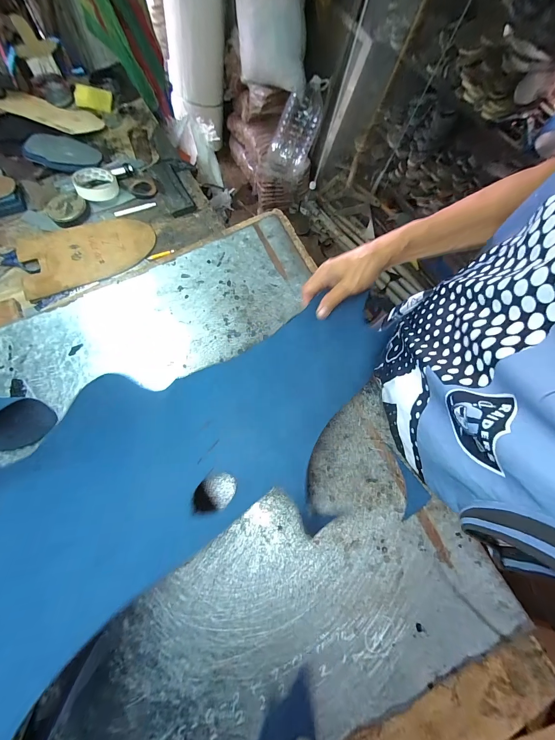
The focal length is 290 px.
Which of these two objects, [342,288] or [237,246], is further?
[237,246]

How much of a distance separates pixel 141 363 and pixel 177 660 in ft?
1.384

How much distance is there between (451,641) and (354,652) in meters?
0.127

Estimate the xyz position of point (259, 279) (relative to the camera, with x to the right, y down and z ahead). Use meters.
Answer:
(-0.035, -0.171, 0.548)

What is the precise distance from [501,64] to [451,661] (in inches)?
66.80

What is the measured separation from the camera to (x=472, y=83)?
3.459 feet

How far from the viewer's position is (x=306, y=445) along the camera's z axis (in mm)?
406

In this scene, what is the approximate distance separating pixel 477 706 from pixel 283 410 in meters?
0.441

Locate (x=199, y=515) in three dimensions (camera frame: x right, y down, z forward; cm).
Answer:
(-9.2, 17.2, 34.2)

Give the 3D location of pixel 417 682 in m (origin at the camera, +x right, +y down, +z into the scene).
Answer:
(0.176, 0.394, 0.364)

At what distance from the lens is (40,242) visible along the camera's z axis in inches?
23.23

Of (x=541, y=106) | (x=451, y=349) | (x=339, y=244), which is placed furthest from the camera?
(x=339, y=244)

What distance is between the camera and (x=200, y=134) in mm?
944

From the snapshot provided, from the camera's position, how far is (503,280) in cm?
24.5

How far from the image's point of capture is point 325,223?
170.2 cm

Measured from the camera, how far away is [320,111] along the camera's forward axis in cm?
150.4

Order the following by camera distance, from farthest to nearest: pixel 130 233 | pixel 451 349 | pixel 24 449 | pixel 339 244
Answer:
pixel 339 244
pixel 130 233
pixel 24 449
pixel 451 349

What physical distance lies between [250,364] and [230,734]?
458mm

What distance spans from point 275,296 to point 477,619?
1.856 ft

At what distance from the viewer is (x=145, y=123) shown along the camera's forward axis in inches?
29.53

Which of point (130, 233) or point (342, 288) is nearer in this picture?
point (342, 288)

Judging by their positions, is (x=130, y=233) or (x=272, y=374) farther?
(x=130, y=233)

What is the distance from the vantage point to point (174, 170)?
662mm
